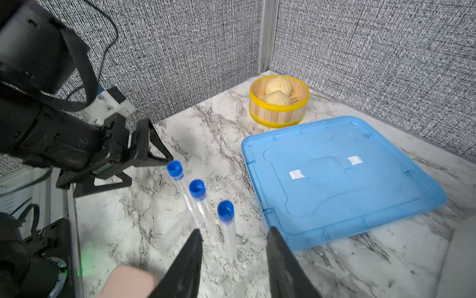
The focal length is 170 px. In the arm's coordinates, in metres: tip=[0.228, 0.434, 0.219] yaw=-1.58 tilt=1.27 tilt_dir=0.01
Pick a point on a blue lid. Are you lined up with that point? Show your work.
Blue lid: pixel (336, 182)
Where the gripper would land, going straight down: (237, 291)
Offset right in the image ≈ 0.204 m
Offset up in the image ≈ 0.153 m
Image right, in the arm's axes = (cos(yaw), sin(yaw)) = (cos(-1.58), sin(-1.58)) = (-0.009, -1.000)
Image up, in the arm's axes = (-sin(yaw), cos(yaw)) = (1.000, -0.009)
Move = offset right × image right + offset up × image up = 0.204 × (-0.009, -1.000) + 0.153 × (1.000, -0.009) = (0.151, -0.205) m
Goal = tip + move = (0.228, 0.434) + (0.151, -0.205) = (0.379, 0.229) m
Length of the move = √(0.151² + (-0.205)²) = 0.255 m
Lined up (within 0.02 m)? 0.255 ≥ 0.02, so no
